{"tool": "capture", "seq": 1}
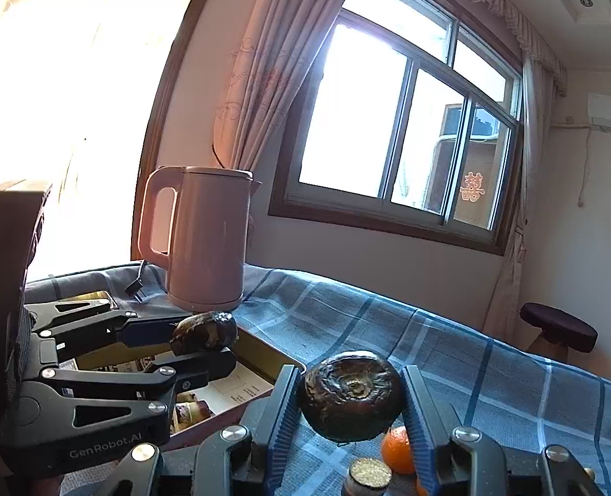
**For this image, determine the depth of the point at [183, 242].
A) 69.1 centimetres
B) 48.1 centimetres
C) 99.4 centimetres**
B

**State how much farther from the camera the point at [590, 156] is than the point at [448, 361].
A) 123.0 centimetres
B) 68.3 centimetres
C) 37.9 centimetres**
A

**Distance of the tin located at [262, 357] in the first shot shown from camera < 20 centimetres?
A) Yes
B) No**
B

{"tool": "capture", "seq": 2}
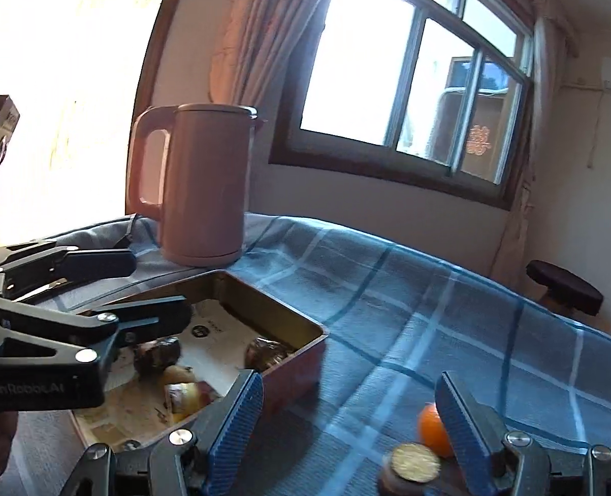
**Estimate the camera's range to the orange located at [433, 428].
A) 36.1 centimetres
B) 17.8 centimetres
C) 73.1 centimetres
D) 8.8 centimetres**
B

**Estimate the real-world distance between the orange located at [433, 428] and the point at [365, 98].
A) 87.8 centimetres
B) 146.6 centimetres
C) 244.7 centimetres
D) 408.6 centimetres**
B

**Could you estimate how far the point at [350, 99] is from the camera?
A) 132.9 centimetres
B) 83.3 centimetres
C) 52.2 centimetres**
A

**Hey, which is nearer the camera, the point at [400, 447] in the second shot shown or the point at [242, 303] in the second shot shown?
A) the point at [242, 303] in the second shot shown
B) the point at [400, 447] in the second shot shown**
B

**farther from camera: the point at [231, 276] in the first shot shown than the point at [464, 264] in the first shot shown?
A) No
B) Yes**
A

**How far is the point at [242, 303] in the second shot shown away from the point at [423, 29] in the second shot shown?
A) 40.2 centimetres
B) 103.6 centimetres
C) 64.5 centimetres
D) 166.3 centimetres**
D

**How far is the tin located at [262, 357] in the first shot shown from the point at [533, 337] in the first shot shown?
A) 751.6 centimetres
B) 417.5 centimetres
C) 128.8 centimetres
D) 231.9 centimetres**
D

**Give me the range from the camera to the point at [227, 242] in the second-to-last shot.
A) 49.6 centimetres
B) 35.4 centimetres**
A

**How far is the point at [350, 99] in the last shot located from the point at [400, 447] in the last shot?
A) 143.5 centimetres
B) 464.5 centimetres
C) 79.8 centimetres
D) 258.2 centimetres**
A

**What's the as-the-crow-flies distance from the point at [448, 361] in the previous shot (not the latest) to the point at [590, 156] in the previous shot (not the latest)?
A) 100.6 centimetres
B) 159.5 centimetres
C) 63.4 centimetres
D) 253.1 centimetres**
D

